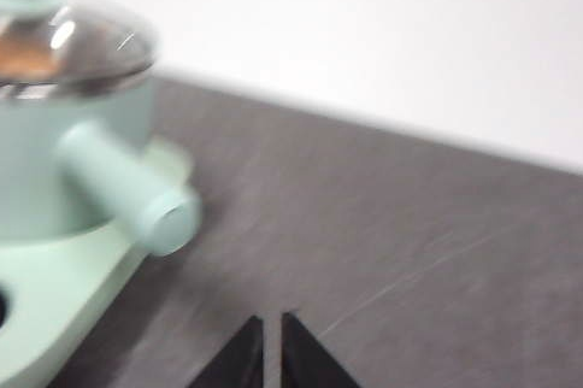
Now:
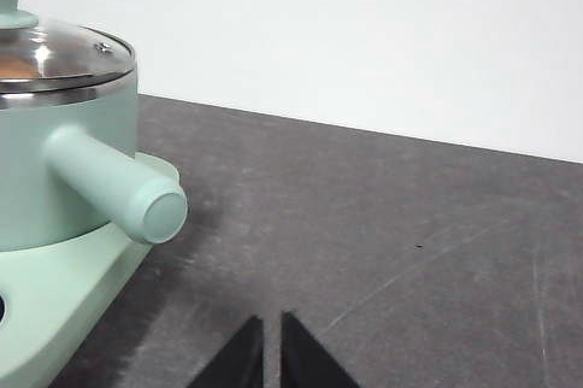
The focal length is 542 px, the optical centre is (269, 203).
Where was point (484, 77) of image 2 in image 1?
[496, 79]
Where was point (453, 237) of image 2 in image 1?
[452, 245]
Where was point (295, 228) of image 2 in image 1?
[297, 226]
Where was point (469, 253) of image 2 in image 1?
[467, 263]
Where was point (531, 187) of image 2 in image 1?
[533, 195]
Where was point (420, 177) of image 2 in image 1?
[424, 178]
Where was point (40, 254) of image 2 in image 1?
[45, 250]
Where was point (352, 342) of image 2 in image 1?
[347, 351]
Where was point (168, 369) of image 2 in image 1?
[165, 369]
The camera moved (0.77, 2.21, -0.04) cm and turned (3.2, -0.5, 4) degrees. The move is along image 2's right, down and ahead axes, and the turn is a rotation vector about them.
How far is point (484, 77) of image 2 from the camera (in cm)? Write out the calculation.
Match in image 1: (496, 79)
Lens distortion: small
Corrected for the turn = (496, 79) rotated by (-3.2, 0.5, -4) degrees = (491, 95)
Shift in y = 95 − 77 = 18 px
Pixels from centre = 95 − 203 = -108 px
Depth = (focal length × move down − pixels from centre × move ahead) / shift = (542 × 2.21 − (-108) × (-0.04)) / 18 = (1197.82 − 4.32) / 18 = 1193.5 / 18 = 66.3 cm
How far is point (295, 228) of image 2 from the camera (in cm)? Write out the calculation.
Match in image 1: (297, 226)
Lens distortion: small
Corrected for the turn = (297, 226) rotated by (-3.2, 0.5, -4) degrees = (304, 254)
Shift in y = 254 − 228 = 26 px
Pixels from centre = 254 − 203 = 51 px
Depth = (focal length × move down − pixels from centre × move ahead) / shift = (542 × 2.21 − 51 × (-0.04)) / 26 = (1197.82 − (-2.04)) / 26 = 1199.86 / 26 = 46.1 cm
